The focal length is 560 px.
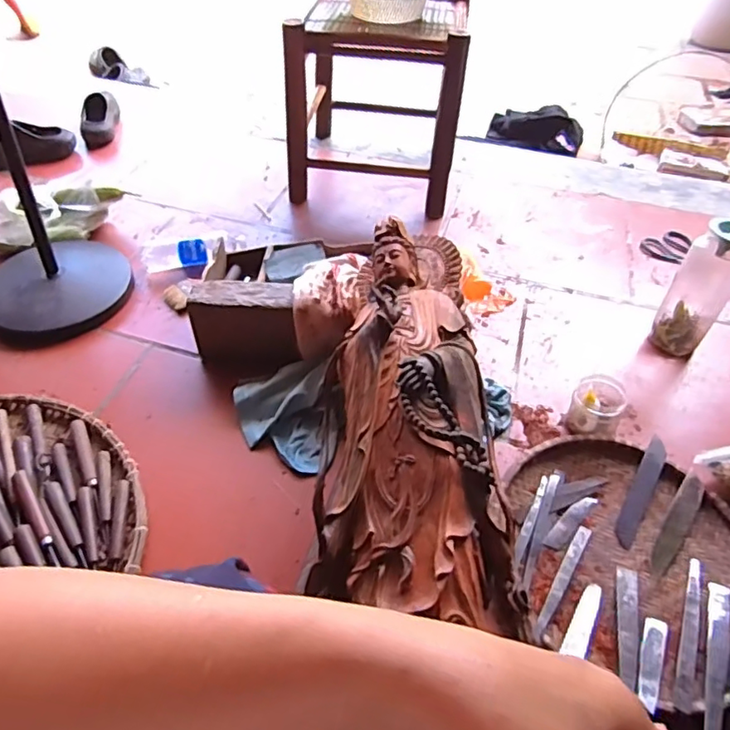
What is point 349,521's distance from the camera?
0.595 meters

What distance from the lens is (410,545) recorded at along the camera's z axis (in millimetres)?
562

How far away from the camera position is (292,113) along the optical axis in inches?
46.71

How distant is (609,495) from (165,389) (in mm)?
700

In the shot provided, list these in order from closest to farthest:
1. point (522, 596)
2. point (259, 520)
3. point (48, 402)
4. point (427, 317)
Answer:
1. point (522, 596)
2. point (427, 317)
3. point (259, 520)
4. point (48, 402)

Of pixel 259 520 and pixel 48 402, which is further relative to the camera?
pixel 48 402

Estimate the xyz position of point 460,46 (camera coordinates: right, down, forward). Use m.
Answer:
(0.187, -0.623, 1.056)

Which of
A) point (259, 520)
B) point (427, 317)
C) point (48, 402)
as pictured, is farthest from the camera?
point (48, 402)

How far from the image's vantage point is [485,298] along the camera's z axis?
1104mm

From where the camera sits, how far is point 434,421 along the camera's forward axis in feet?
2.037

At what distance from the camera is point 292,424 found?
87.8 centimetres

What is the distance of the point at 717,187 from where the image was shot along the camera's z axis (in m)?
1.433

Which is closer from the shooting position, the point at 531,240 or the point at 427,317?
the point at 427,317

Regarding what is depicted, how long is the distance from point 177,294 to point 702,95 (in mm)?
2117

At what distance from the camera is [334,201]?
137.0 cm

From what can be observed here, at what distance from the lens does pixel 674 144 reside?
1.715 m

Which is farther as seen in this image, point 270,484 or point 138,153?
point 138,153

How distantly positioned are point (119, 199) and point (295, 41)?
51.2cm

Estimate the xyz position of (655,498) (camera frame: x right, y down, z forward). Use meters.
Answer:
(0.403, 0.183, 0.815)

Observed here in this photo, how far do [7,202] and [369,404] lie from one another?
0.957m

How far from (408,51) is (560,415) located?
0.803 metres

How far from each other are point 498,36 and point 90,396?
2.454m

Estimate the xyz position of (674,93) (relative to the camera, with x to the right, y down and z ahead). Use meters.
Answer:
(1.160, -1.024, 2.067)
